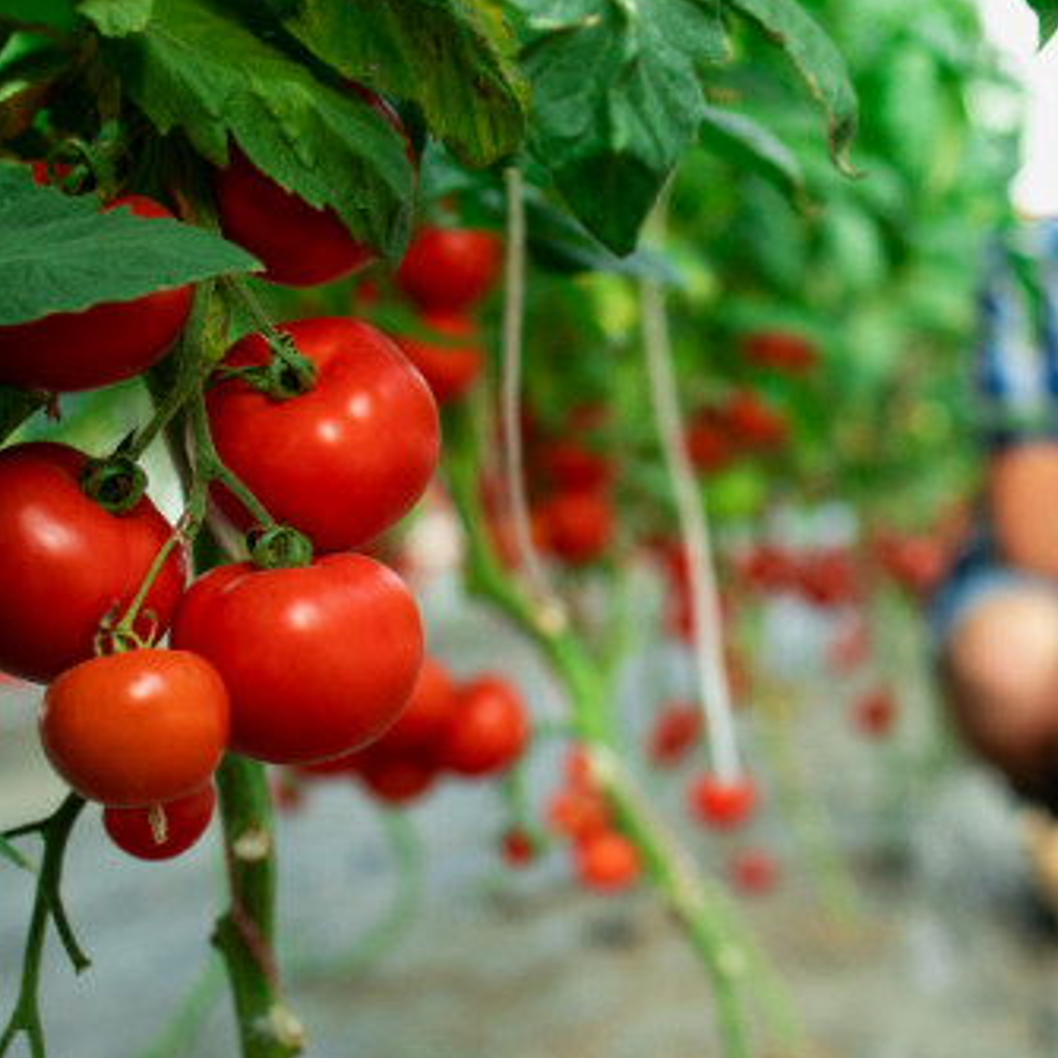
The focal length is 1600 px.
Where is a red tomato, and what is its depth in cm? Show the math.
Location: (307, 652)
Edge pixels: (178, 626), (418, 677)
Span in the image = √((418 − 178)² + (677 − 626)²) = 245 px
True span ≈ 7.4 cm
Depth = focal length × true span / span in the image = 1600 × 7.4 / 245 = 48.3 cm
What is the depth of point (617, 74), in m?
0.48
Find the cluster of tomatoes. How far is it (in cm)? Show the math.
Location: (251, 617)
Edge pixels: (150, 857), (383, 105)
Span in the image = √((383 − 150)² + (857 − 105)²) = 787 px
True span ≈ 23.6 cm
Depth = focal length × true span / span in the image = 1600 × 23.6 / 787 = 48.0 cm
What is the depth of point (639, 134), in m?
0.47
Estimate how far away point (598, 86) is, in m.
0.48
